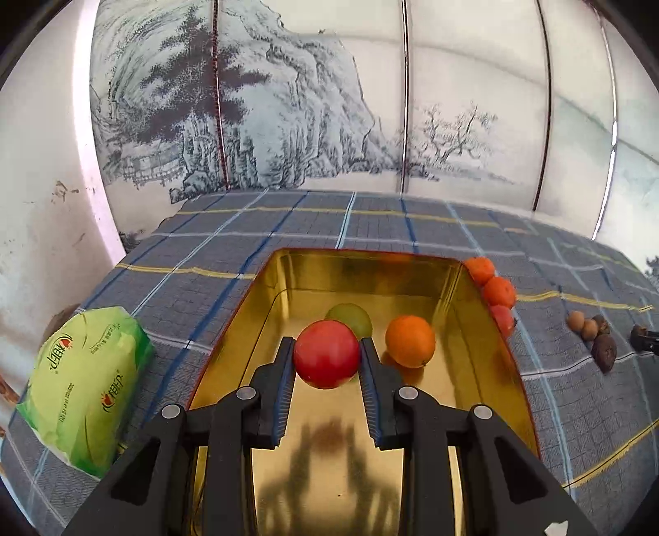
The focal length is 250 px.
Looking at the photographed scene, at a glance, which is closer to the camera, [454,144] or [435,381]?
[435,381]

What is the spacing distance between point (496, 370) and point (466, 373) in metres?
0.036

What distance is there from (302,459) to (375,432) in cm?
8.7

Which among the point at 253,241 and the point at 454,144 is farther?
the point at 454,144

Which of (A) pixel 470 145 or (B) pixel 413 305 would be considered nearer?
(B) pixel 413 305

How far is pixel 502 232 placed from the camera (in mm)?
382

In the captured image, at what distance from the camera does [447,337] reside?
7.81 inches

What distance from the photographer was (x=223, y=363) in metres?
0.137

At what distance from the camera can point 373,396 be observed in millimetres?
77

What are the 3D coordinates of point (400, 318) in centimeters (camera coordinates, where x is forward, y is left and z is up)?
(17.7, -5.3, -2.7)

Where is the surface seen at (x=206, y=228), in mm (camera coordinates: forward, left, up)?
(397, 209, 89)

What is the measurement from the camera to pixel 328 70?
1.538ft

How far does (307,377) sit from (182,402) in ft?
0.382

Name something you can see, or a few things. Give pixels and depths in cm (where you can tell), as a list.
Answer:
- green tissue pack [82, 384]
- red apple [326, 353]: 9.7 cm
- red tin box [288, 280]: 23.9 cm
- green fruit [354, 316]: 17.4 cm

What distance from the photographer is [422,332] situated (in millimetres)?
163

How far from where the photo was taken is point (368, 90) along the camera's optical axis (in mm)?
505

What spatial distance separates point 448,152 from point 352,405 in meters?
0.693

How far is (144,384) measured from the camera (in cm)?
15.3
